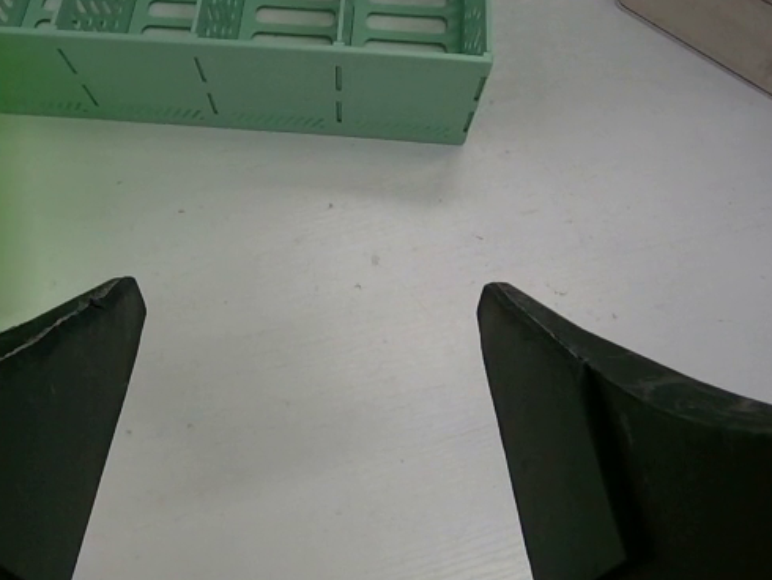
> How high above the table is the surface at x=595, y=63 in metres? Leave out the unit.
0.000
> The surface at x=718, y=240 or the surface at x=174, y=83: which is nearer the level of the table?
surface at x=718, y=240
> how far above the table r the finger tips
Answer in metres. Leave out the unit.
0.215
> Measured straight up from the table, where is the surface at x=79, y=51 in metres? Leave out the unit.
0.075
